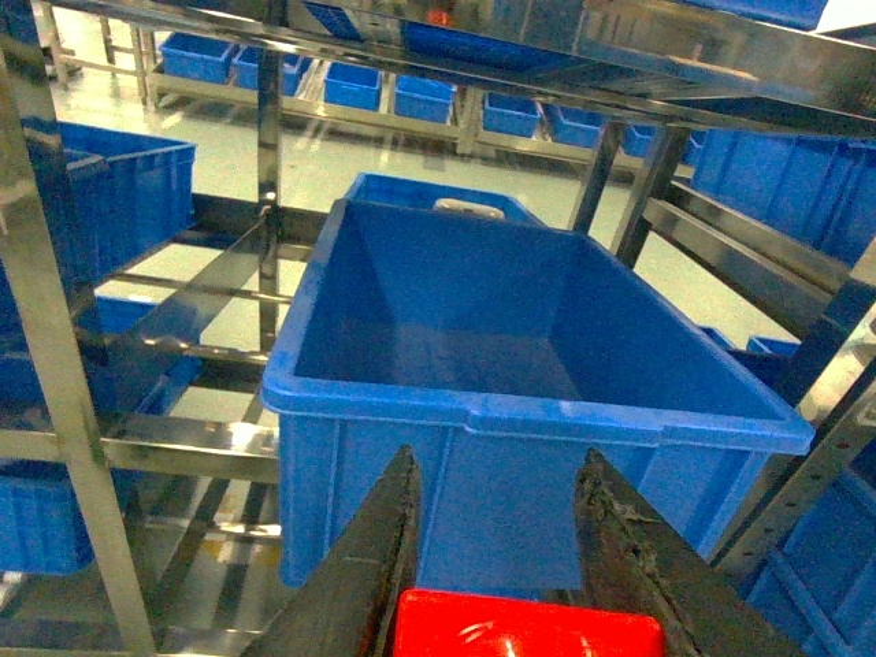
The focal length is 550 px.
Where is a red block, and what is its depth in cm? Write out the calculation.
Position in the image: (527, 624)
Edge pixels: (397, 622), (656, 622)
Size in pixels = 656 - 397 = 259 px
Physical size: about 3.3 cm
Depth = focal length * physical size / size in pixels = 550 * 3.3 / 259 = 7.0 cm
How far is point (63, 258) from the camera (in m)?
0.393
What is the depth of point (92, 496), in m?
0.527
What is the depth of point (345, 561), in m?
0.069
